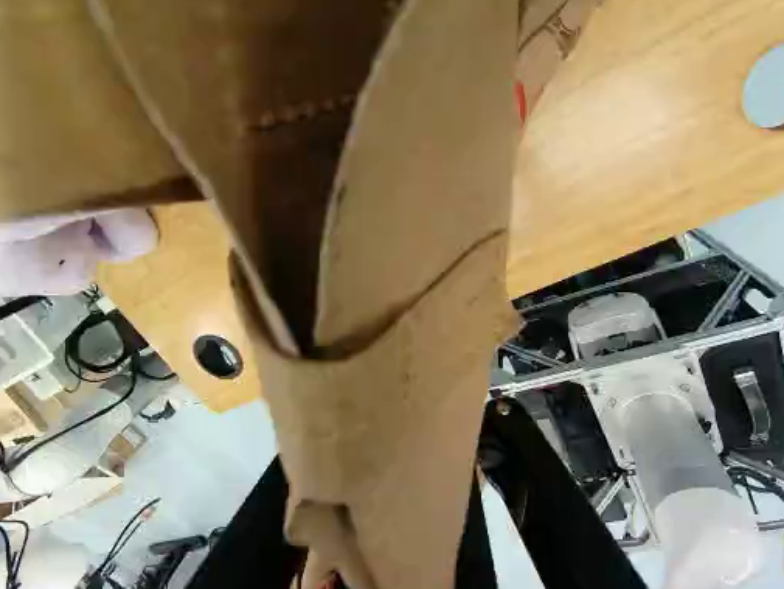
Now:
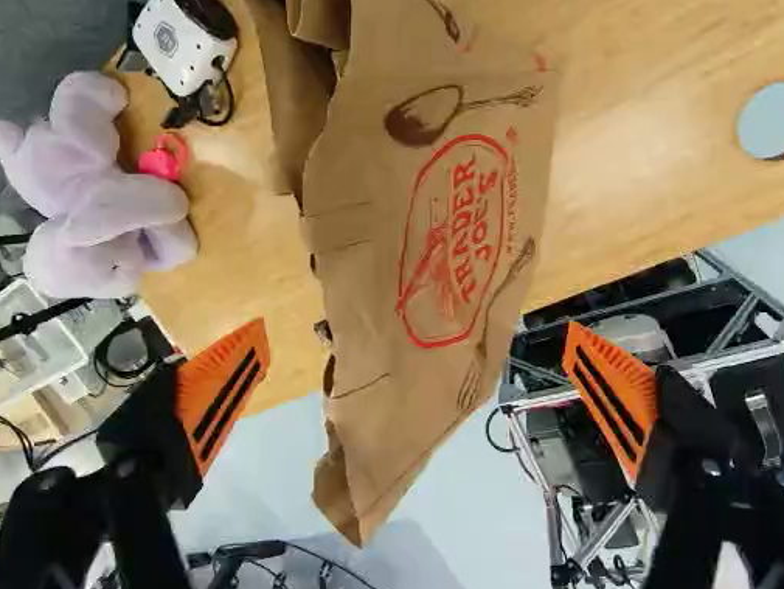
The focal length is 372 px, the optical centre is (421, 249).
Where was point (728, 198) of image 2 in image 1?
[730, 171]
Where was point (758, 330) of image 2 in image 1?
[749, 307]
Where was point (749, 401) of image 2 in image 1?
[738, 379]
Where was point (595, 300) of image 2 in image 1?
[586, 281]
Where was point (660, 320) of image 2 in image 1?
[649, 299]
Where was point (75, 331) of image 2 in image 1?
[36, 328]
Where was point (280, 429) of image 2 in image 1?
[269, 415]
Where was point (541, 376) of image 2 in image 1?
[529, 359]
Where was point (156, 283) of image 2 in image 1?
[116, 276]
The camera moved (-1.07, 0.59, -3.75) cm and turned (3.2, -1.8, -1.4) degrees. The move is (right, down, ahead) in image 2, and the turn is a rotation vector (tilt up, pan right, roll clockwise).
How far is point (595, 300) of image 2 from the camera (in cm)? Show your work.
In image 1: (586, 281)
Lens distortion: small
Corrected for the turn = (586, 281) rotated by (-3.2, 1.8, 1.4) degrees = (600, 307)
Shift in y = 307 − 300 = 7 px, too small to triangulate
Depth by eye ≈ 103.4 cm
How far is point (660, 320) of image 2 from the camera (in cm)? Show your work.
In image 1: (649, 299)
Lens distortion: small
Corrected for the turn = (649, 299) rotated by (-3.2, 1.8, 1.4) degrees = (666, 327)
Shift in y = 327 − 320 = 7 px, too small to triangulate
Depth by eye ≈ 86.5 cm
